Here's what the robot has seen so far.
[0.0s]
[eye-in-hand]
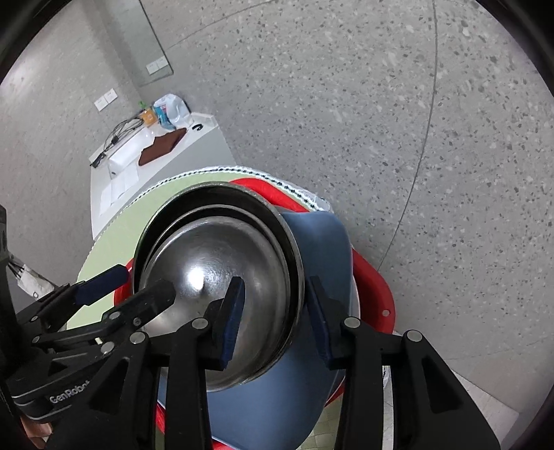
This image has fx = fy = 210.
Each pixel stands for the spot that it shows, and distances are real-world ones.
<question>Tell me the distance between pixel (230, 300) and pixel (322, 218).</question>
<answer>The distance is about 99 mm.</answer>
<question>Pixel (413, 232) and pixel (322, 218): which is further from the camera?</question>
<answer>Pixel (413, 232) is farther.</answer>
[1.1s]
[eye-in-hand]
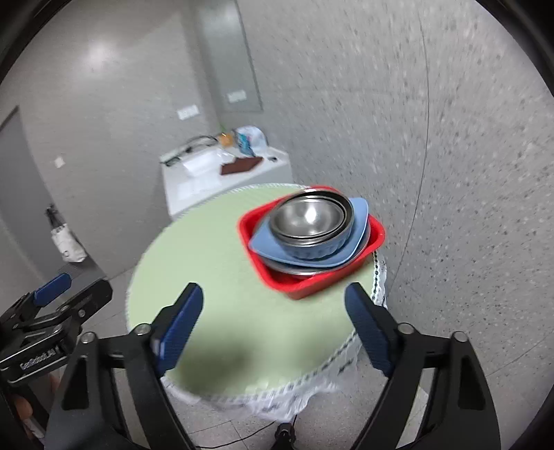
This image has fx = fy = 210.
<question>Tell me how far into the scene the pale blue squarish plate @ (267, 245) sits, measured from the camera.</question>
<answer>The camera is 373 mm from the pale blue squarish plate @ (267, 245).</answer>
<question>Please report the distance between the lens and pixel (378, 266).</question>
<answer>Around 370 mm.</answer>
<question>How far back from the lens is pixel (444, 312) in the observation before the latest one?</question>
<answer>Pixel (444, 312) in the observation before the latest one sits about 429 mm away.</answer>
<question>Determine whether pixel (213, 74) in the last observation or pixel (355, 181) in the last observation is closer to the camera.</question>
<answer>Pixel (355, 181) in the last observation, by the look of it.</answer>
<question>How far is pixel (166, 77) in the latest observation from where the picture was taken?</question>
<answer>It's 1279 mm away.</answer>
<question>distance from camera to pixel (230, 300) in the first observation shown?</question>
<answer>Maybe 97 mm.</answer>
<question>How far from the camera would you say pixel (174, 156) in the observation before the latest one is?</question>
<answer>It's 618 mm away.</answer>
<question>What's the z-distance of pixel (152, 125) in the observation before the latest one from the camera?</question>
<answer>Looks like 1023 mm.</answer>
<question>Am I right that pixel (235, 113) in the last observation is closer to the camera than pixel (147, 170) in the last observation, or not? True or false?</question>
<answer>true</answer>
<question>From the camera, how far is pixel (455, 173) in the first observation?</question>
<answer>I'd estimate 224 mm.</answer>
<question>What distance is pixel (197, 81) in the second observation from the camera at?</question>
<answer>1438 mm or so.</answer>
